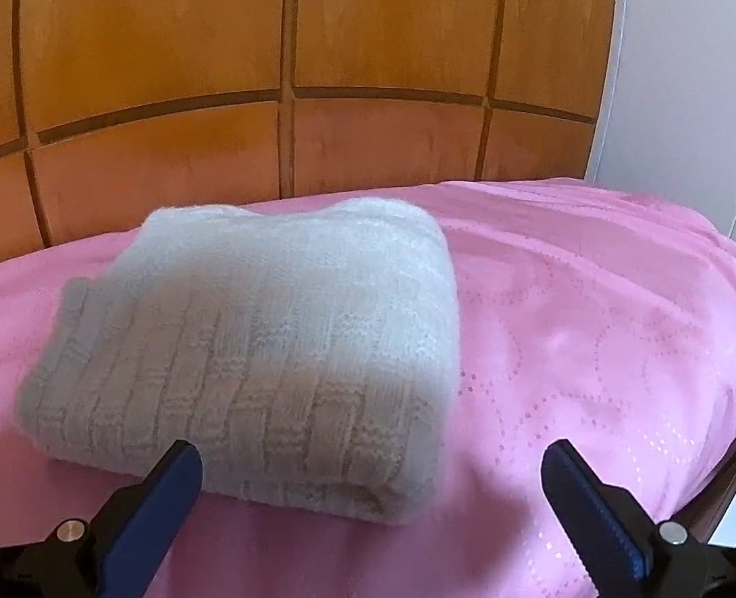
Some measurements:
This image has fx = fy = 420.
> distance from camera to the folded white knit garment at column 248, row 364? Round it.
The folded white knit garment at column 248, row 364 sits about 8 in away.
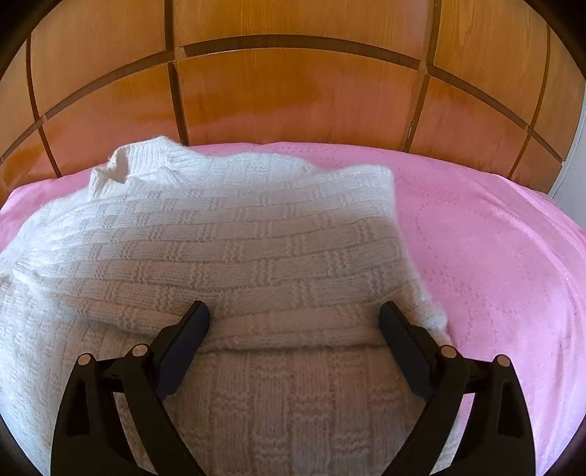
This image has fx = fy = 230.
> distance from camera to point column 358, row 358? Round it.
Point column 358, row 358 sits about 4 in away.
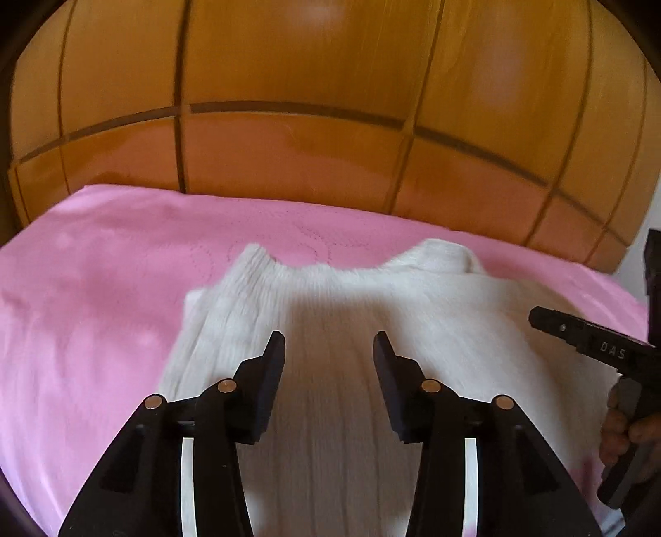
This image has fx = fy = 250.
> distance from camera to point column 296, row 325? Round it.
Point column 296, row 325 sits about 8 in away.
